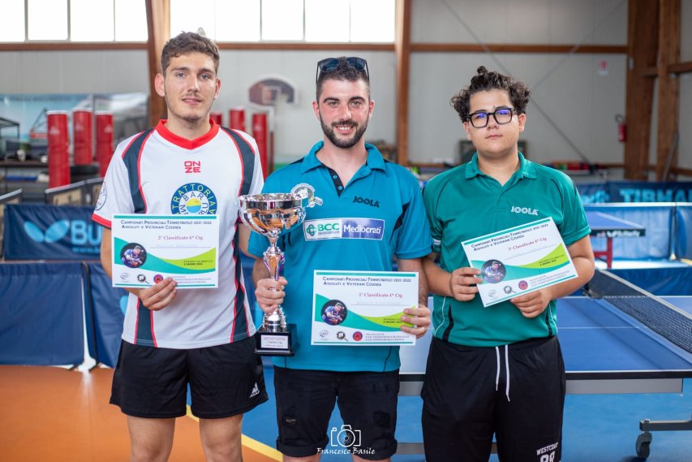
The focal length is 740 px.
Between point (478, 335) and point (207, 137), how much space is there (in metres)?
1.34

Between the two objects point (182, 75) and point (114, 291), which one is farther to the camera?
point (114, 291)

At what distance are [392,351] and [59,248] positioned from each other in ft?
22.3

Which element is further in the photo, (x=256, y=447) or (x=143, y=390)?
(x=256, y=447)

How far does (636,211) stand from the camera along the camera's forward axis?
33.1 feet

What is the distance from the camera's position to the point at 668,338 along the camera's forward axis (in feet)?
12.2

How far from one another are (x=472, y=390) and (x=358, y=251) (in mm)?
673

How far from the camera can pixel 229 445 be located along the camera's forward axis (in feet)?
9.95

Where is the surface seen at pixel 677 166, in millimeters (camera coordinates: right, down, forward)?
(7288, -1426, 16156)

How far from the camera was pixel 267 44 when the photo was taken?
18.4 metres

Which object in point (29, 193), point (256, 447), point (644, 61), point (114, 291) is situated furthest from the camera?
point (644, 61)

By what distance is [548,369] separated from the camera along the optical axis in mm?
2785

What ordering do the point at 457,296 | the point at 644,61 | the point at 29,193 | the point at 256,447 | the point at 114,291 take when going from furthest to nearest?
1. the point at 644,61
2. the point at 29,193
3. the point at 114,291
4. the point at 256,447
5. the point at 457,296

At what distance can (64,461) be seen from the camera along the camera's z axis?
466 cm

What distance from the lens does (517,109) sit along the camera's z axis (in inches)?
110

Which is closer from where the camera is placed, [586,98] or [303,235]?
[303,235]

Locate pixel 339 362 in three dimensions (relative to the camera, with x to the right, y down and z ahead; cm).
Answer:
(-2, 49, 276)

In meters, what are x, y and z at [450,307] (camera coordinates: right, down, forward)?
(0.41, 0.30, 2.86)

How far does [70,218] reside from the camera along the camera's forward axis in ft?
28.2

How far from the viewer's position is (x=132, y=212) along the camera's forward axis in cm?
297

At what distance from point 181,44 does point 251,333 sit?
121cm

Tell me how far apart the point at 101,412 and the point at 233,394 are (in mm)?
2972

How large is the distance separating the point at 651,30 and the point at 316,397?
690 inches
